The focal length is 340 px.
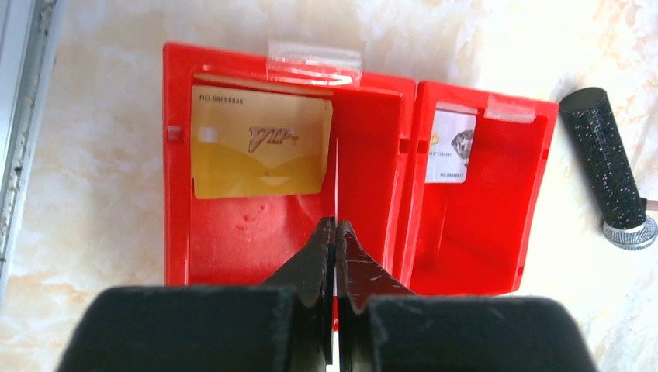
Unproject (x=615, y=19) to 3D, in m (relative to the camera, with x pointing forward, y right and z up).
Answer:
(0.351, 0.298, 0.176)

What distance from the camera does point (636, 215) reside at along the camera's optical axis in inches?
15.07

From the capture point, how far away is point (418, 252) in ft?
1.002

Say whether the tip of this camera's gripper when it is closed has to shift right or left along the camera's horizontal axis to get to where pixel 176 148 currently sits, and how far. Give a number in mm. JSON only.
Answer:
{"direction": "left", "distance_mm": 63}

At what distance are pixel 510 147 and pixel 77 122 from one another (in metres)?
0.278

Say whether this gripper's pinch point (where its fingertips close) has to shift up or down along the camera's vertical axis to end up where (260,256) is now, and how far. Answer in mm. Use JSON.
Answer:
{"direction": "down", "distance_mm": 31}

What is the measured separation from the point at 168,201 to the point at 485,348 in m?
0.135

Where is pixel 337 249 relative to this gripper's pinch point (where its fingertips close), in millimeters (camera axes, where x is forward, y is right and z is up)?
(-43, 1, -1)

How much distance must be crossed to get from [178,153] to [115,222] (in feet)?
0.335

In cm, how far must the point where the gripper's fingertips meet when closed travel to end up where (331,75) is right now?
6.9

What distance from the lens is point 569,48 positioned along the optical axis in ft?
1.089

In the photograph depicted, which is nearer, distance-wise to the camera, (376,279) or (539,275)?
(376,279)

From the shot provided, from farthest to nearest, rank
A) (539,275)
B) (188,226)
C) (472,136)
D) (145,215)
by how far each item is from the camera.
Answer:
(539,275) > (472,136) > (145,215) > (188,226)

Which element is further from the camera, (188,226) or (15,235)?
(15,235)

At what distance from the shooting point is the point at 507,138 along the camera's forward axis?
9.74 inches

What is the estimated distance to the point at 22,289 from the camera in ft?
0.617

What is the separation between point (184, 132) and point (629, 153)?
20.71 inches

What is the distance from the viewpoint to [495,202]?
0.857ft

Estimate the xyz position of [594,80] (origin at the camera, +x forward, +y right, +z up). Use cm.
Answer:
(36.0, 28.3, 11.4)

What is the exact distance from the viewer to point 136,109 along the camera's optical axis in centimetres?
19.1

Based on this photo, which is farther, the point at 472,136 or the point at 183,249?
the point at 472,136

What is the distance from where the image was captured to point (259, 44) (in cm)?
21.1

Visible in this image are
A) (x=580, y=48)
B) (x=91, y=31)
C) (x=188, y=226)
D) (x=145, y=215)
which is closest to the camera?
(x=188, y=226)

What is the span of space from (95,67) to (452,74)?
0.822 feet

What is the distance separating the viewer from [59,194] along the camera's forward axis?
0.607 feet

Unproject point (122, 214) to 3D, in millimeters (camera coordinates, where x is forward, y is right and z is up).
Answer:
(200, -128, -17)

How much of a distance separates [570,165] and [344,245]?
0.379 metres
